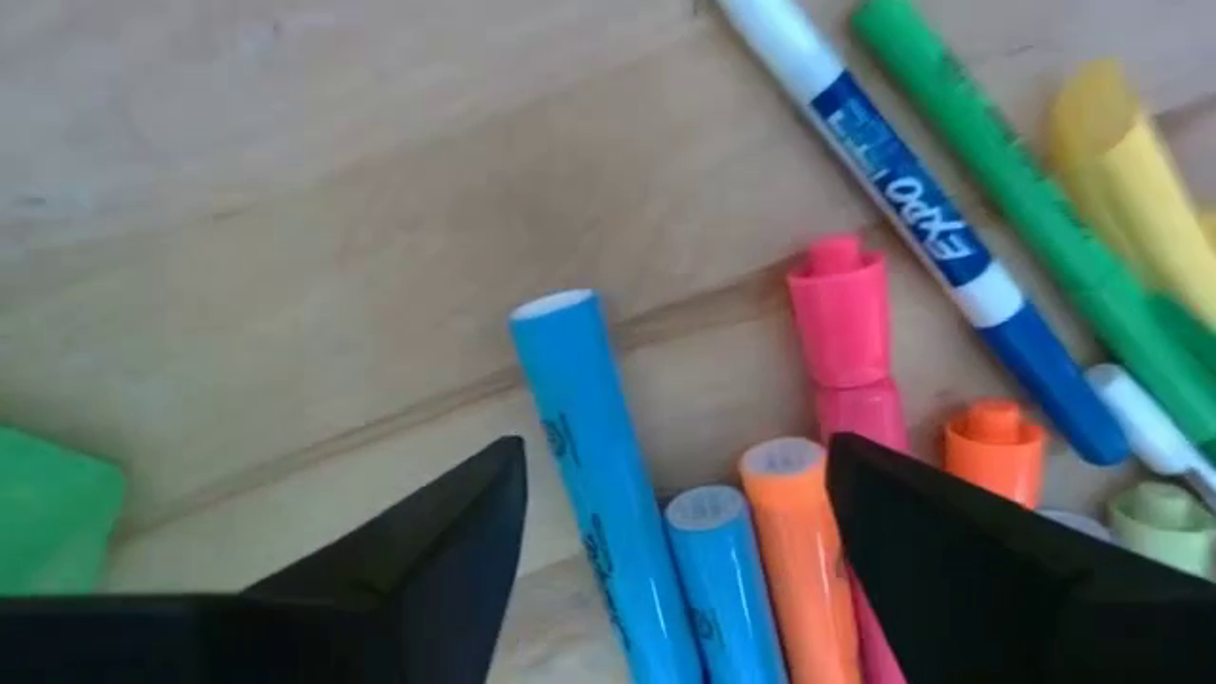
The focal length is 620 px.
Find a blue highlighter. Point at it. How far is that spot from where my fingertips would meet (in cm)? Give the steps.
Where the fingertips would meet: at (670, 456), depth ~ 11.0 cm
Blue highlighter: at (711, 532), depth ~ 12.3 cm
Ahead = object depth - fingertip depth = 12.3 - 11.0 = 1.3 cm
Right of the fingertips ~ 1.0 cm
Down from the fingertips ~ 1.8 cm
Distance = sqrt(ahead**2 + right**2 + down**2) = sqrt(1.3**2 + 1.0**2 + 1.8**2) = 2.4 cm
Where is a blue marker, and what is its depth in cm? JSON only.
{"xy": [779, 31], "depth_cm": 11.0}
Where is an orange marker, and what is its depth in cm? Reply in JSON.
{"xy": [994, 439], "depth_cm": 13.3}
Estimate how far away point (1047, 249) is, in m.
0.125
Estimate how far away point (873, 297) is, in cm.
11.8
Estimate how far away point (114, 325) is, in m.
0.118
